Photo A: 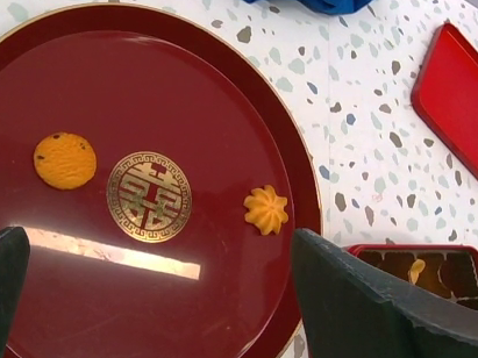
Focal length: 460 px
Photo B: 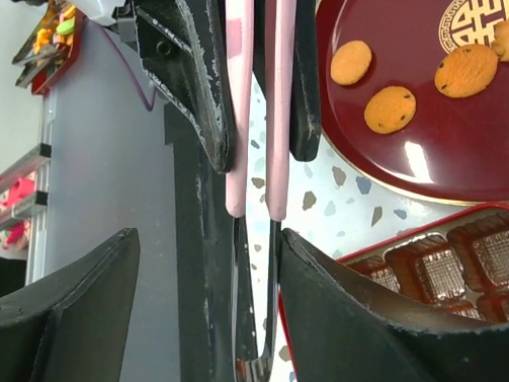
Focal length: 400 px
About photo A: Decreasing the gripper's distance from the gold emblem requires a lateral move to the left.
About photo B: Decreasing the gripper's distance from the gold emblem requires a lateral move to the right.
